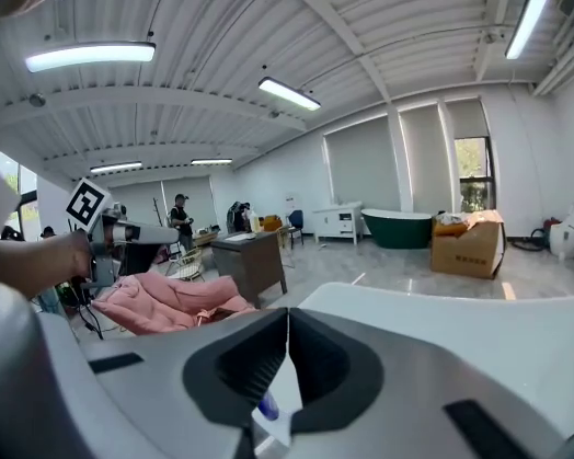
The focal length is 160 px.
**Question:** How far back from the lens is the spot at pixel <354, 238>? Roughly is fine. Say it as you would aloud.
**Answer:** three hundred fourteen centimetres

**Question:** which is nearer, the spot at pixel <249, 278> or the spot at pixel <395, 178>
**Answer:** the spot at pixel <249, 278>

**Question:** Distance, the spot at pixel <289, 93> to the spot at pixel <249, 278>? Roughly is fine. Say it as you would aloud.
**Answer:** two hundred forty-four centimetres

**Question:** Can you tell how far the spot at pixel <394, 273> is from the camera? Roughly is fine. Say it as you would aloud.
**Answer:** one hundred eighty-three centimetres

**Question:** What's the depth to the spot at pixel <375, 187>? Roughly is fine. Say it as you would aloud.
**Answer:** three hundred nineteen centimetres

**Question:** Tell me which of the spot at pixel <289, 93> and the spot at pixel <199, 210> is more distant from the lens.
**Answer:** the spot at pixel <199, 210>

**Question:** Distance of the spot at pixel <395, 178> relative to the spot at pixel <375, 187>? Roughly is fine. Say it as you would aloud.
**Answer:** forty-eight centimetres

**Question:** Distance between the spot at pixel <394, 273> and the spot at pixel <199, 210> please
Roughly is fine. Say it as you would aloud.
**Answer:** five hundred forty-two centimetres

